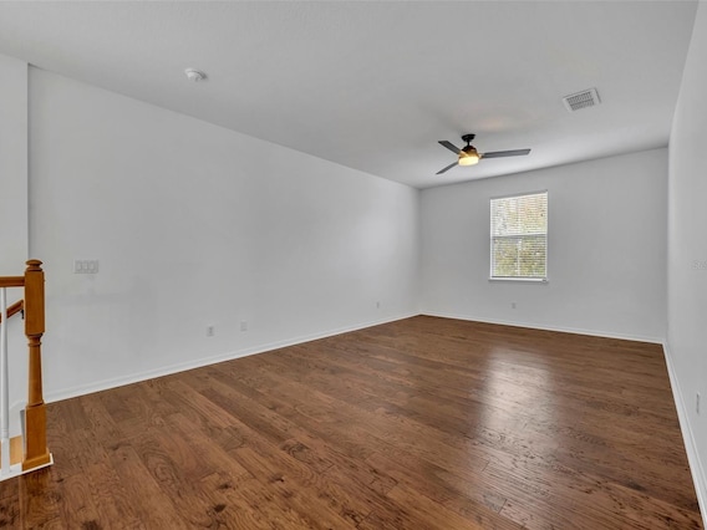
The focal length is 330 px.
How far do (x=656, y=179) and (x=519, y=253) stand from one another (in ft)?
6.44

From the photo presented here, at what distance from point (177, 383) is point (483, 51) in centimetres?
374

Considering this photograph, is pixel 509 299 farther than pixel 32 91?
Yes

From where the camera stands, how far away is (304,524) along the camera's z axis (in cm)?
145

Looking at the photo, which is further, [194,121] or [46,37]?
[194,121]

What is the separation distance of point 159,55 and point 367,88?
5.36 feet

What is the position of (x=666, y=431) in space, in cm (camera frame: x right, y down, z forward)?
(206, 110, 230)

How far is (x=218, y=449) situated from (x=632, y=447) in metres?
2.53

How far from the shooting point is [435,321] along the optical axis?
20.5 ft

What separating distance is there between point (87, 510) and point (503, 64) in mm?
3725

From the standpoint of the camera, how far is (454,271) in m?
6.63

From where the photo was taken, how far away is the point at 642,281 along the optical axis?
4.82m

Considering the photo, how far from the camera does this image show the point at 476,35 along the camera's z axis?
7.38 feet

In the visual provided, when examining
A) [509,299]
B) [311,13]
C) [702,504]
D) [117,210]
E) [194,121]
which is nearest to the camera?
[702,504]

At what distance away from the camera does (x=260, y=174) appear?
4.14 meters

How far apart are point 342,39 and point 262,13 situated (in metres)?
0.54

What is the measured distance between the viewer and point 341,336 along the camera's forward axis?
16.5 ft

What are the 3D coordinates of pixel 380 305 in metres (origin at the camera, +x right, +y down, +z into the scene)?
(0.47, 0.74, 6.10)

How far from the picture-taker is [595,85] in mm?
2912

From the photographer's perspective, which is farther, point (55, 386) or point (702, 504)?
point (55, 386)

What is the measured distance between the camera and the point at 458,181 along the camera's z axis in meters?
6.30

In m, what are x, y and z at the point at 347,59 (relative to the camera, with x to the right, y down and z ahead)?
(-0.05, -1.53, 2.48)

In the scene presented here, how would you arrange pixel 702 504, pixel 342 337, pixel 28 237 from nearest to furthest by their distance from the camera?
pixel 702 504 → pixel 28 237 → pixel 342 337
